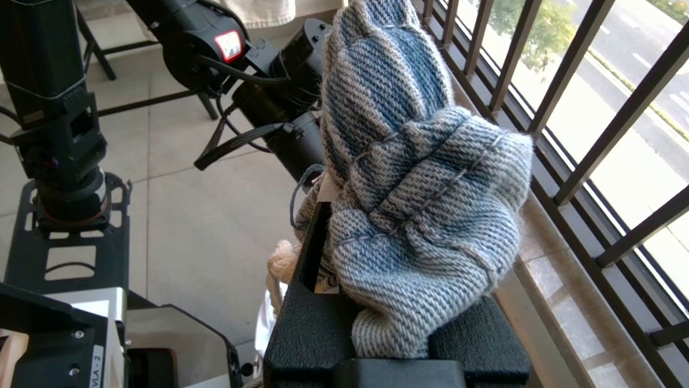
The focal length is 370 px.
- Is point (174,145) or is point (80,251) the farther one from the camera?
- Probably point (174,145).
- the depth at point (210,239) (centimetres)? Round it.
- The depth is 110 cm.
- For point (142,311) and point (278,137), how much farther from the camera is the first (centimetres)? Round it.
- Estimated 36 cm.
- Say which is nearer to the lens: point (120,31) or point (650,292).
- Point (650,292) is closer to the camera.
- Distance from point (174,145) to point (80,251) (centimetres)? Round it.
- Best guess: 80 cm.
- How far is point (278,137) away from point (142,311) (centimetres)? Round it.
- It comes to 58 cm.
